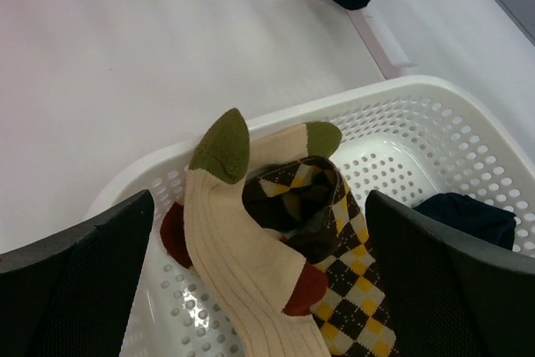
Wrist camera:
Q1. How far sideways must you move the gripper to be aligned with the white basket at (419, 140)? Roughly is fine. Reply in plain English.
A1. The side-to-side move that centers the gripper on the white basket is 163 mm right.

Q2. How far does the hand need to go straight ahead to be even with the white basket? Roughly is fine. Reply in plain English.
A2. Counting only the direction the gripper points, the white basket is ahead of the jaw tips by 162 mm.

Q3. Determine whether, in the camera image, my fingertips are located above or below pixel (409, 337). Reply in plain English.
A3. The fingertips appear above pixel (409, 337) in the camera image.

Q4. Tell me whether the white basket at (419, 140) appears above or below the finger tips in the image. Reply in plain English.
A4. The white basket at (419, 140) appears above the finger tips in the image.

